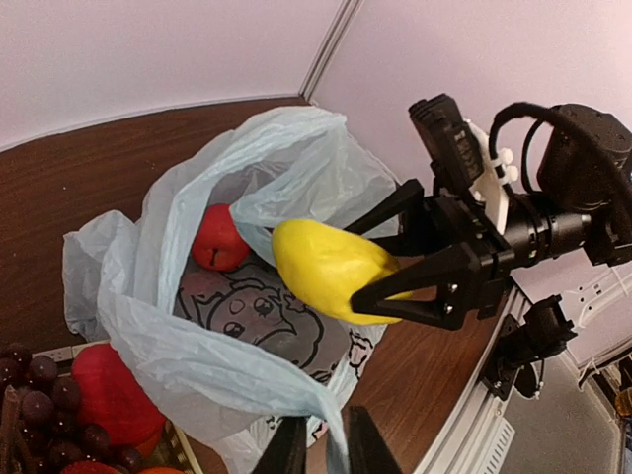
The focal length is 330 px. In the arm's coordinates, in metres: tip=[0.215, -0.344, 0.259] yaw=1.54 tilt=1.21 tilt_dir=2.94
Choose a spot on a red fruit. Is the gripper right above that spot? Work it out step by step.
Red fruit: pixel (217, 237)
Spot straight below the gripper: (219, 464)
Offset right in the picture ≈ -0.051 m
Offset up in the picture ≈ 0.224 m
Picture right, in the arm's axes = (cos(yaw), sin(yaw)) = (cos(1.54), sin(1.54)) = (0.031, 1.000)
Picture up, in the arm's axes = (-sin(yaw), cos(yaw)) = (-1.000, 0.031)
Move = offset right × picture right + offset up × picture up = -0.051 × (0.031, 1.000) + 0.224 × (-1.000, 0.031) = (-0.226, -0.044) m
New position = tip + move = (0.215, -0.344) + (-0.226, -0.044) = (-0.011, -0.388) m
Distance to move = √((-0.226)² + (-0.044)²) = 0.230 m
Lined up (within 0.02 m)? 0.230 ≥ 0.02, so no
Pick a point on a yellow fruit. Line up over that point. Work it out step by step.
Yellow fruit: pixel (321, 267)
Spot straight below the gripper: (219, 464)
Offset right in the picture ≈ 0.015 m
Offset up in the picture ≈ 0.101 m
Picture right, in the arm's axes = (cos(yaw), sin(yaw)) = (cos(1.54), sin(1.54)) = (0.031, 1.000)
Picture up, in the arm's axes = (-sin(yaw), cos(yaw)) = (-1.000, 0.031)
Move = offset right × picture right + offset up × picture up = 0.015 × (0.031, 1.000) + 0.101 × (-1.000, 0.031) = (-0.101, 0.018) m
New position = tip + move = (0.215, -0.344) + (-0.101, 0.018) = (0.114, -0.326) m
Distance to move = √((-0.101)² + 0.018²) = 0.103 m
Lined up to begin with (within 0.02 m)? 0.103 ≥ 0.02, so no
